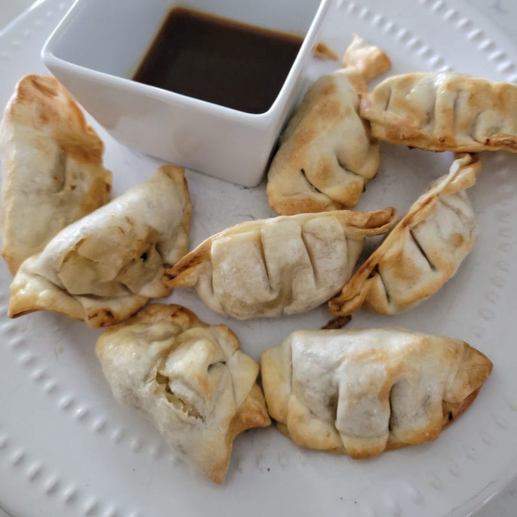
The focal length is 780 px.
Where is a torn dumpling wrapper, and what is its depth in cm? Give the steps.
Pixel: (110, 256)
Edges: (11, 316), (189, 199)
Span in pixels = √((189 − 11)² + (316 − 199)²) = 213 px
Physical span ≈ 7.2 cm
Distance = focal length × physical span ÷ span in pixels = 780 × 7.2 ÷ 213 = 26.4 cm
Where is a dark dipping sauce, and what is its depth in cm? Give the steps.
Pixel: (218, 61)
Edges: (147, 52), (289, 68)
Span in pixels = √((289 − 147)² + (68 − 52)²) = 143 px
Physical span ≈ 5.2 cm
Distance = focal length × physical span ÷ span in pixels = 780 × 5.2 ÷ 143 = 28.4 cm
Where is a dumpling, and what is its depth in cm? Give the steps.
Pixel: (369, 386)
Edges: (264, 392), (485, 379)
Span in pixels = √((485 − 264)² + (392 − 379)²) = 221 px
Physical span ≈ 7.1 cm
Distance = focal length × physical span ÷ span in pixels = 780 × 7.1 ÷ 221 = 25.1 cm
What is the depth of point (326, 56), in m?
0.31
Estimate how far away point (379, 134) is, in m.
0.28
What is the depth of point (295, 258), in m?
0.26
